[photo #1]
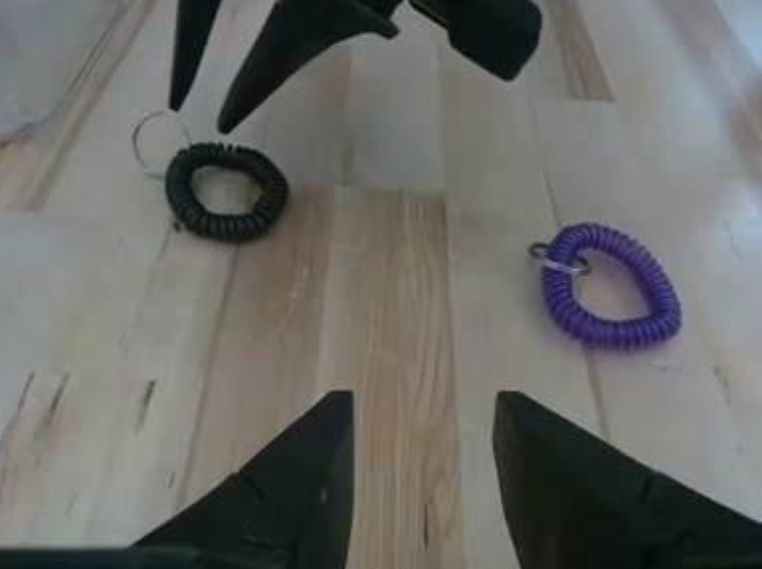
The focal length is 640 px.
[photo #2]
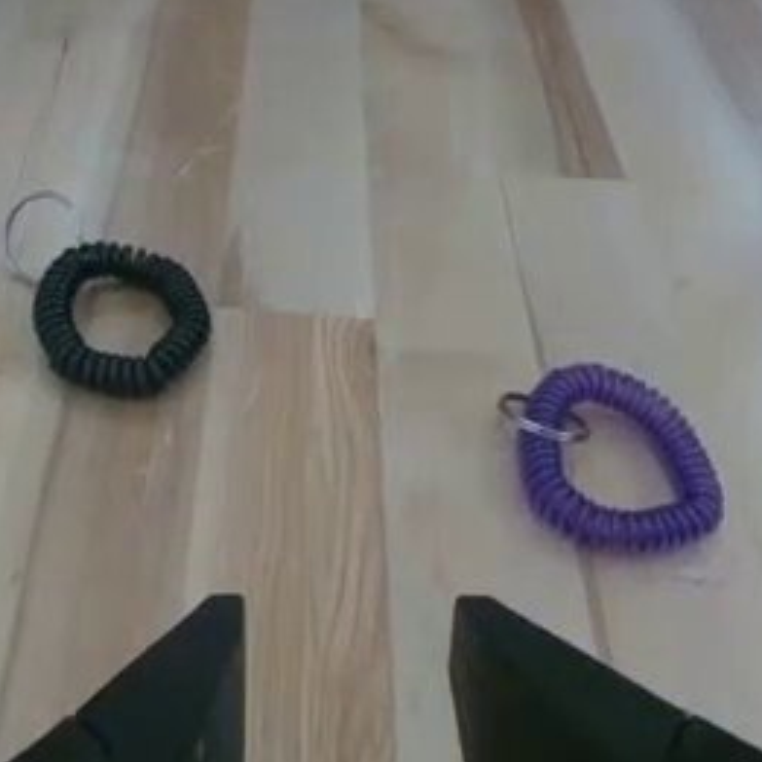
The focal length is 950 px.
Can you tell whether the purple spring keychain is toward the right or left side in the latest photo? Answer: right
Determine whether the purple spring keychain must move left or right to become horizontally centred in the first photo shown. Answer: left
